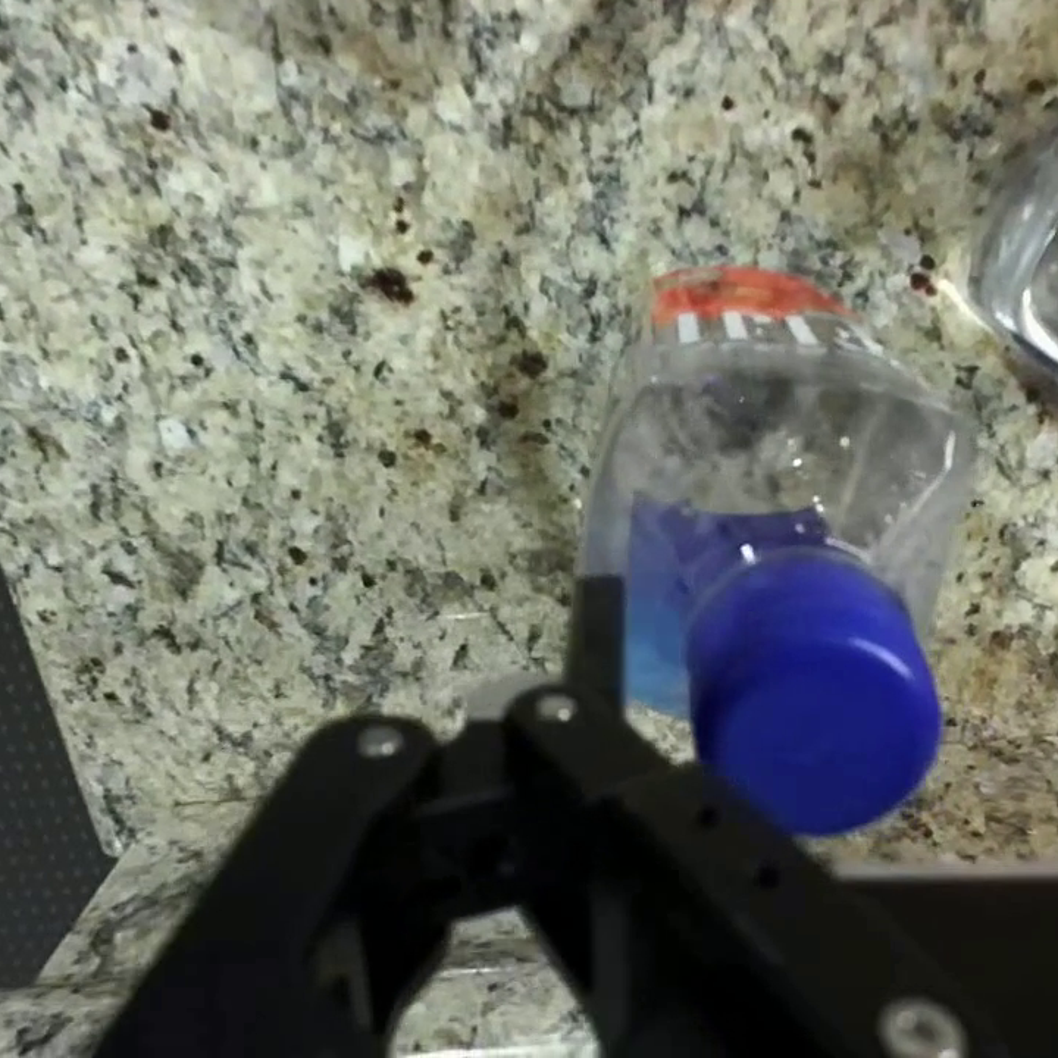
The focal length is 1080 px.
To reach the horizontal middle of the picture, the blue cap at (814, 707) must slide left.
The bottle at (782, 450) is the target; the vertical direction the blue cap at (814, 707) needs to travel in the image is up.
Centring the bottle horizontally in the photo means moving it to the left.
